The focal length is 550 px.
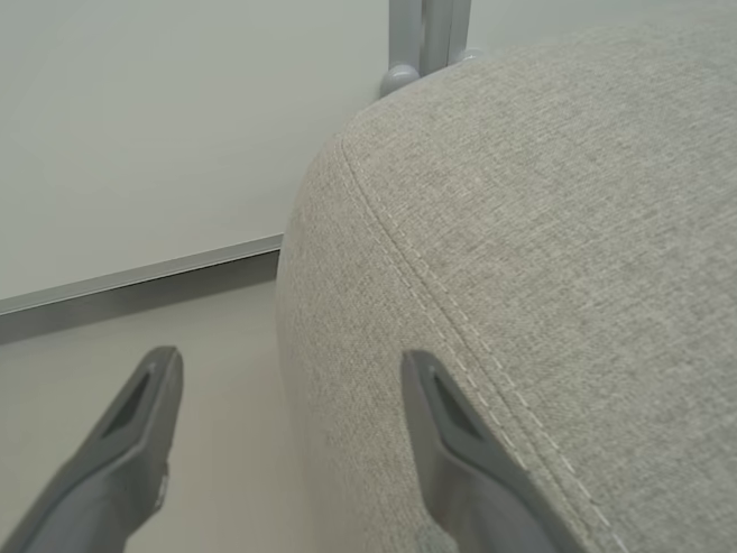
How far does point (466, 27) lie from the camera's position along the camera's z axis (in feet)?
1.79

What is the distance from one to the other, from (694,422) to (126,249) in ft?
1.78

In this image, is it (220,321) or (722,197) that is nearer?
(722,197)

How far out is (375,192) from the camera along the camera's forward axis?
8.90 inches

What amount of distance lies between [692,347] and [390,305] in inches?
3.35

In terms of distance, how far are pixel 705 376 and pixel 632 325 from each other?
0.02 m

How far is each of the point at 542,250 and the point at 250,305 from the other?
1.640 ft

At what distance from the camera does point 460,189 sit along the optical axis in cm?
20.1

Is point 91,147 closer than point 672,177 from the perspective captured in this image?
No

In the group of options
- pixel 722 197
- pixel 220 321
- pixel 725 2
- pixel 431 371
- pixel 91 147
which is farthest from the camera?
pixel 220 321

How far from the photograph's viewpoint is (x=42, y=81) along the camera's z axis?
1.425 feet

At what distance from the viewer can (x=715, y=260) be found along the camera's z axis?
152mm

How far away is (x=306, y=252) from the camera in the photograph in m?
0.25

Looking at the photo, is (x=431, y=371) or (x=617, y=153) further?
(x=617, y=153)

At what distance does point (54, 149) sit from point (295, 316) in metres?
0.35

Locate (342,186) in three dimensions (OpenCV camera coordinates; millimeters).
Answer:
(-12, -39, 246)

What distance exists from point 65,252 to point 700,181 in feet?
1.78

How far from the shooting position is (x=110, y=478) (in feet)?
0.24

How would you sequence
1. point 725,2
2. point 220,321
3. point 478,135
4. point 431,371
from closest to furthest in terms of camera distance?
point 431,371, point 478,135, point 725,2, point 220,321

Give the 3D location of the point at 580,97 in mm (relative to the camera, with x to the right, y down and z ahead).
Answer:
(75, -64, 219)

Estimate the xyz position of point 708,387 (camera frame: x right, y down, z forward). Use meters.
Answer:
(0.073, 0.025, 0.131)

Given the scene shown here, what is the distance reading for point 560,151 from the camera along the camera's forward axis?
0.20 meters

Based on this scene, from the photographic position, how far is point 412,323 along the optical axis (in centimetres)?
18.1
